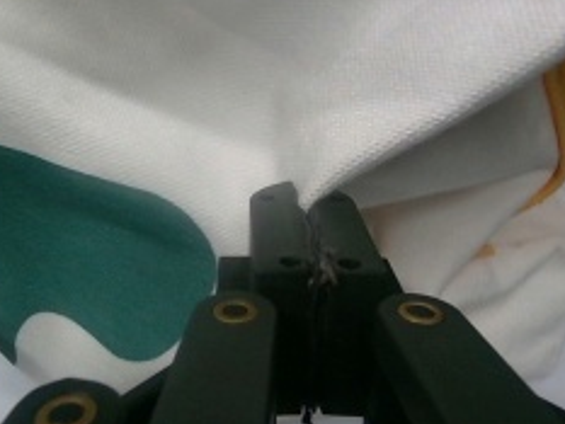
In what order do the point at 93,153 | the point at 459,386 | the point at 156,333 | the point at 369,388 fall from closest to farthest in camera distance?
the point at 459,386
the point at 369,388
the point at 93,153
the point at 156,333

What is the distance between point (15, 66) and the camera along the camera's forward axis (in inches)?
5.20

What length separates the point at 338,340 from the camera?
0.266 ft

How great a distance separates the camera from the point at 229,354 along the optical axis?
0.064 m

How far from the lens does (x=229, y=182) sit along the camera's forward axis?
138 millimetres

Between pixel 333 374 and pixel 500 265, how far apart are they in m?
0.156

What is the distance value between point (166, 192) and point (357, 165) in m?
0.058

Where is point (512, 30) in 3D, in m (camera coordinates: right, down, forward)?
(0.039, -0.031, 0.093)

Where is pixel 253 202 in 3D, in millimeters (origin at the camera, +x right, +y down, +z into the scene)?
(-6, -2, 109)

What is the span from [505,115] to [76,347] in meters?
0.139

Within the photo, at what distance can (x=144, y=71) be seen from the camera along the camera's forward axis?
136 mm

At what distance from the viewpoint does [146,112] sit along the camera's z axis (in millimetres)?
140

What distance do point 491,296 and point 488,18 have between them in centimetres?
14.1

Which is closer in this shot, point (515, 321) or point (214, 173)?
point (214, 173)

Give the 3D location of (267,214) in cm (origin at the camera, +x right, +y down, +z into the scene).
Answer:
(-0.3, 0.0, 10.1)

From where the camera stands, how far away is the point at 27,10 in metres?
0.127

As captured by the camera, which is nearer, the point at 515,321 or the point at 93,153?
the point at 93,153

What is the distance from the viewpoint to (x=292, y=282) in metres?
0.081

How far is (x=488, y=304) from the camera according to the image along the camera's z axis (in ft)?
0.689

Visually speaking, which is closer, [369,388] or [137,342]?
[369,388]

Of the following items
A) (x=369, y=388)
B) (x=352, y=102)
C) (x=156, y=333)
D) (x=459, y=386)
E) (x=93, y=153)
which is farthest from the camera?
(x=156, y=333)

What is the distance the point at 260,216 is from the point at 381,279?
0.092 feet
